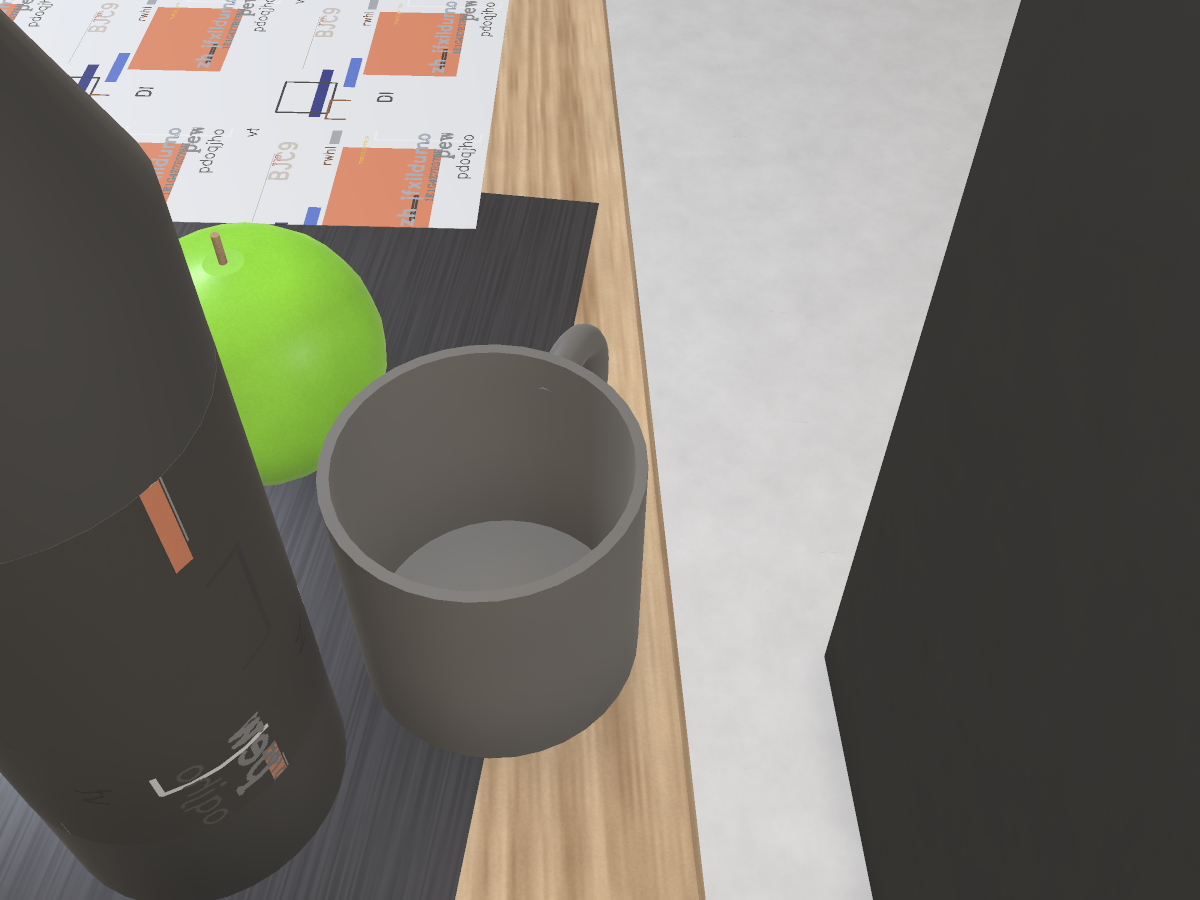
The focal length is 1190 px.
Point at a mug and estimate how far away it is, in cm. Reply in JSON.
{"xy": [486, 516], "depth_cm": 37.2}
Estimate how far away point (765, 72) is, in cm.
201.1
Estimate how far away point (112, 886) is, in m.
0.300
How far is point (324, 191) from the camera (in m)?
0.484
